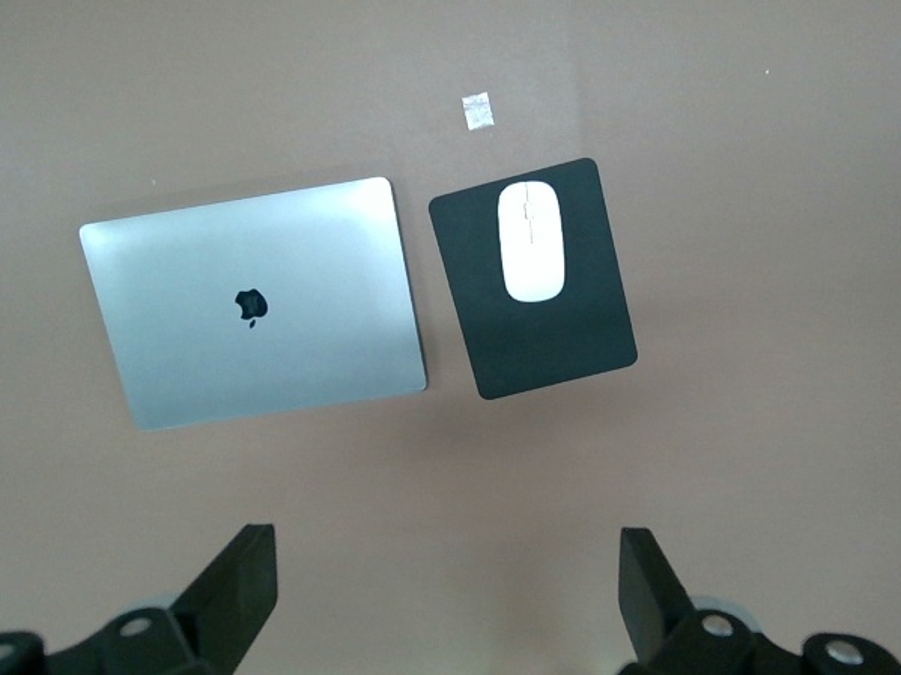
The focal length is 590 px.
How far must the jaws travel forward to reach the level of the mouse in centimeters? 40.2cm
In the wrist-mounted camera's picture, how far above or below the tool's aim does the mouse appear in centimeters? Up by 10.3cm
In this picture, the mouse is left of the gripper or right? Right
